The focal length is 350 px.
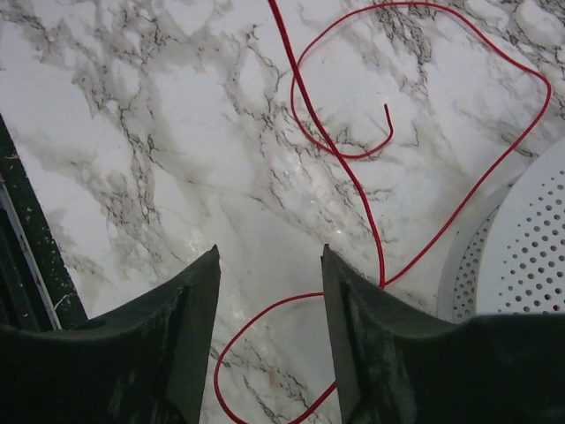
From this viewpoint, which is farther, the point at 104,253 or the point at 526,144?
the point at 104,253

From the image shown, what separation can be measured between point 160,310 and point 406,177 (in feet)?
0.59

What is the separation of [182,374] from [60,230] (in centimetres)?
22.5

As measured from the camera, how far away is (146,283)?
0.24 metres

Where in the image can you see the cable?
(352, 177)

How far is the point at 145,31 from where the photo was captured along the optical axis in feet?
0.96

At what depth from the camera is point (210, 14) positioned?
0.28 m

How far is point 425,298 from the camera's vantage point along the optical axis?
20.1 centimetres

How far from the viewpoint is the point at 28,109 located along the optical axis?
29.8 cm

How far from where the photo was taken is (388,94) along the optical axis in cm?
23.7

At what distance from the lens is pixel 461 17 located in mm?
240

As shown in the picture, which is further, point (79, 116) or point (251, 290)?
point (79, 116)

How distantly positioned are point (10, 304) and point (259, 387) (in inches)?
7.65

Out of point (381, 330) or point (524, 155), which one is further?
point (524, 155)

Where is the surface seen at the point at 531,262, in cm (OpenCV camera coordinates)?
(9.8, 1.9, 13.6)

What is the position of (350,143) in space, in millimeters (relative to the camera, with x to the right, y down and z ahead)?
(44, -47, 233)

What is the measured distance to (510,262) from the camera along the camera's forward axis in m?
0.14

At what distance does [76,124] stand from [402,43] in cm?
26.3
